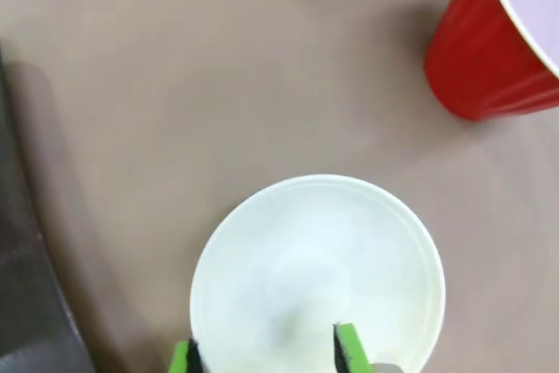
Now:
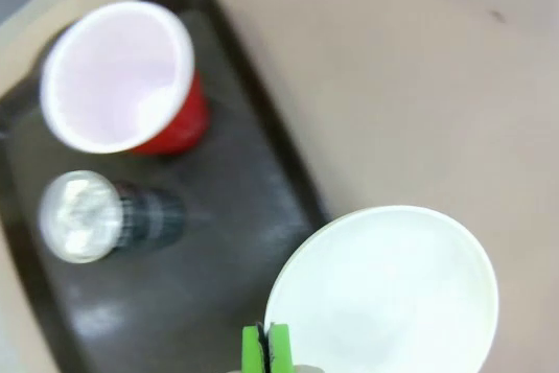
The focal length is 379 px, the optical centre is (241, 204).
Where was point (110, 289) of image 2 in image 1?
out of view
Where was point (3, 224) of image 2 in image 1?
out of view
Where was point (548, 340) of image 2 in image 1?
out of view
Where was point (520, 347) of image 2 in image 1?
out of view
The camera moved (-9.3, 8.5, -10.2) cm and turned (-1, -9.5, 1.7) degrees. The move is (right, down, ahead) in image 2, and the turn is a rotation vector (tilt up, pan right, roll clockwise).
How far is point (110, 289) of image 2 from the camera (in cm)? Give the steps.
Match in image 1: out of view, so can't triangulate
Estimated depth: about 29.7 cm
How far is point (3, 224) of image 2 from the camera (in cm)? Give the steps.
Match in image 1: out of view, so can't triangulate
Estimated depth: about 30.9 cm
